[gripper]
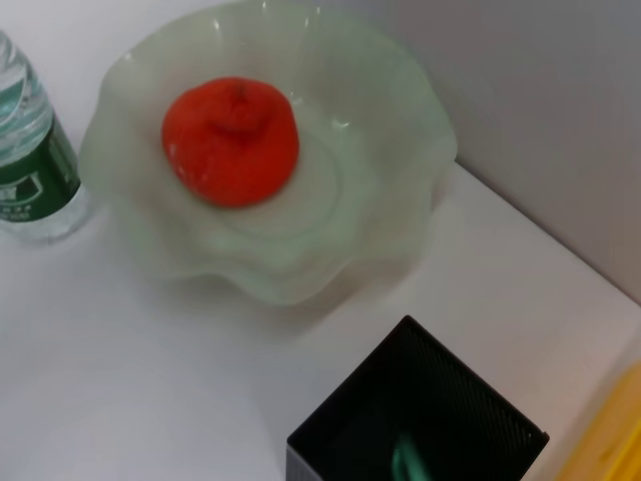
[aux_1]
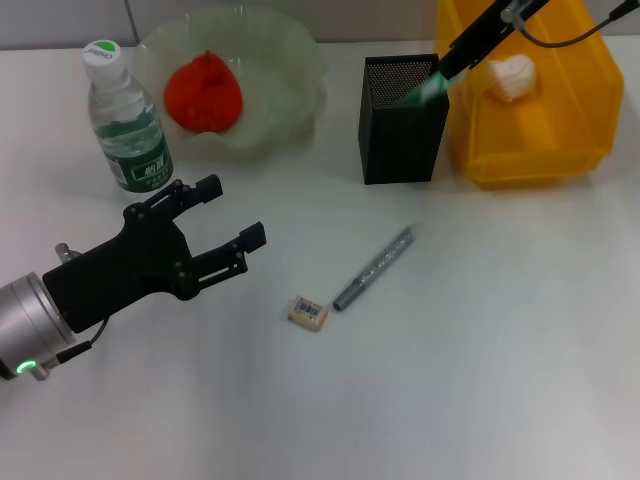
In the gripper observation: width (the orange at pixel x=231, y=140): 8 centimetres.
